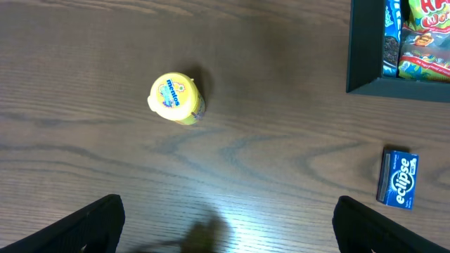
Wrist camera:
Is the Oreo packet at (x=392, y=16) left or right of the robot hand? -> Confirmed: right.
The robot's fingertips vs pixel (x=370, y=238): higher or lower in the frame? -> In the frame, the robot's fingertips appear higher than pixel (x=370, y=238).
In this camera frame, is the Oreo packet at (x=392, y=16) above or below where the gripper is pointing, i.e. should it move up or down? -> I'd say up.
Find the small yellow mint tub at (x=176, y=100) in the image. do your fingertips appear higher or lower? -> In the image, the fingertips appear lower than the small yellow mint tub at (x=176, y=100).
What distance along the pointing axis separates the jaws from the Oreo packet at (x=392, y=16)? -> Something like 10.8 inches.
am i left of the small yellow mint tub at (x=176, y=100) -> Nope
